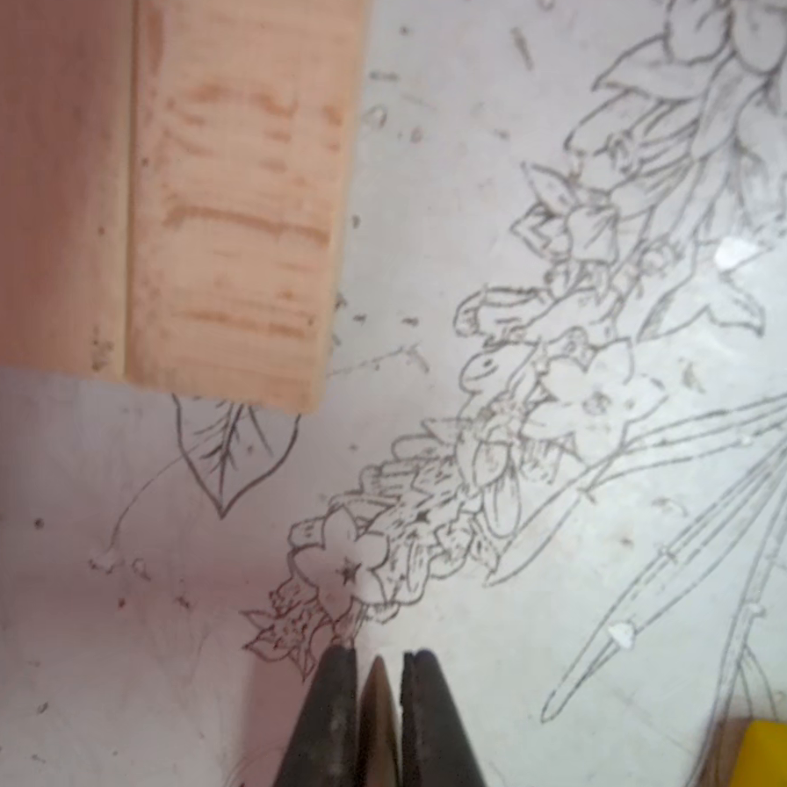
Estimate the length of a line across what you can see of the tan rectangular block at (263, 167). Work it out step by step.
True size ≈ 2.9 cm
Edge pixels: (134, 154), (348, 177)
Size in the image = √((348 − 134)² + (177 − 154)²) = 215 px
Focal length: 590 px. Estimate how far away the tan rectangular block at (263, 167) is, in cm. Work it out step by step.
Depth = focal length × true size / size in the image = 590 × 2.9 / 215 = 8.0 cm
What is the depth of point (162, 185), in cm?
8.2
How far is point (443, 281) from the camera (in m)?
0.10
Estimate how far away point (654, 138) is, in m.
0.09
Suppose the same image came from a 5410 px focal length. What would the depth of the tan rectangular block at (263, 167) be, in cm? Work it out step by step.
Depth = focal length × true size / size in the image = 5410 × 2.9 / 215 = 73.0 cm
